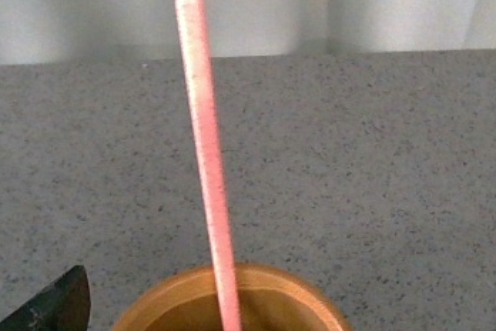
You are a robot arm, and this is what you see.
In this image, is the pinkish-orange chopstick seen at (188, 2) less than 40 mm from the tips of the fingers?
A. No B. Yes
A
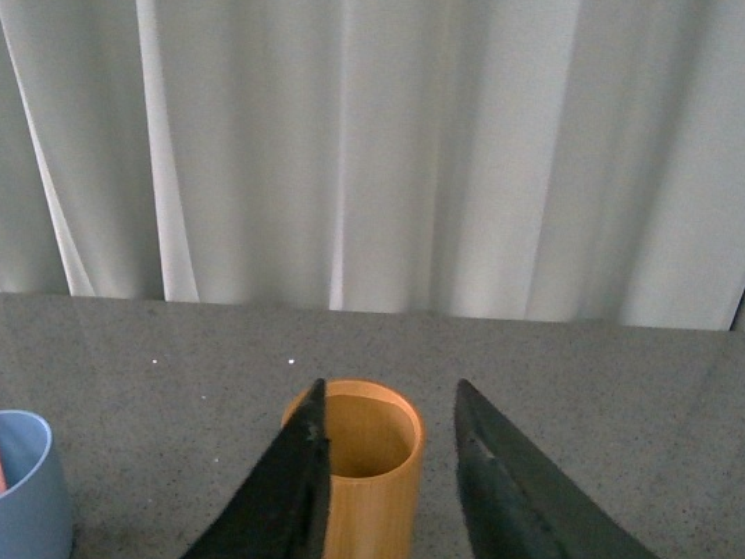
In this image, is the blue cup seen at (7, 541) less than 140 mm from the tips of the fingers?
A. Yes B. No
B
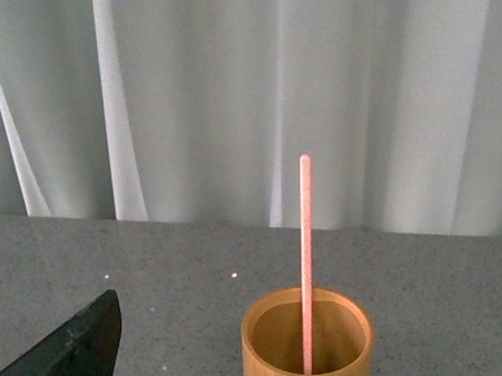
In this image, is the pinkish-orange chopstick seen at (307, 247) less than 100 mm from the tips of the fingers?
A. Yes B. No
B
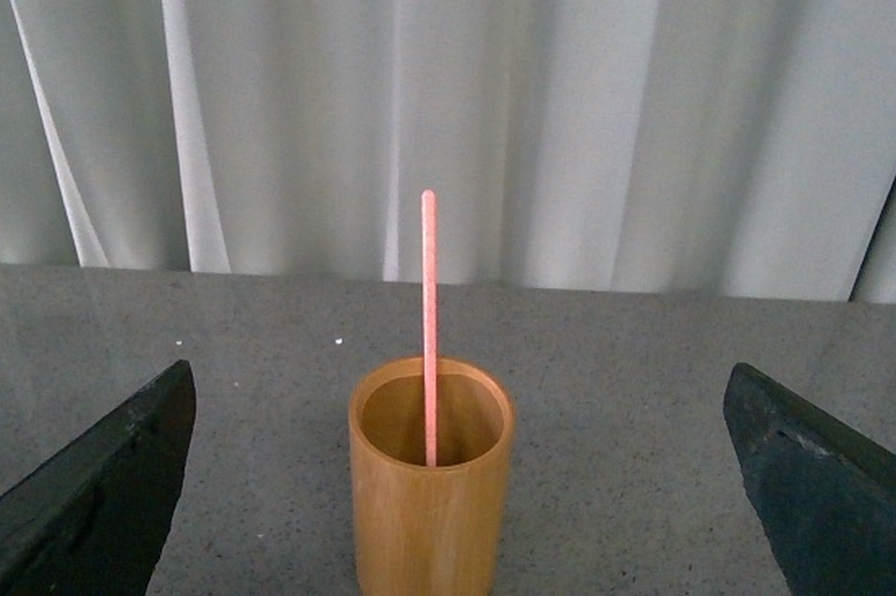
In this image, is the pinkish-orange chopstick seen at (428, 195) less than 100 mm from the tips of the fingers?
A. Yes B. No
B
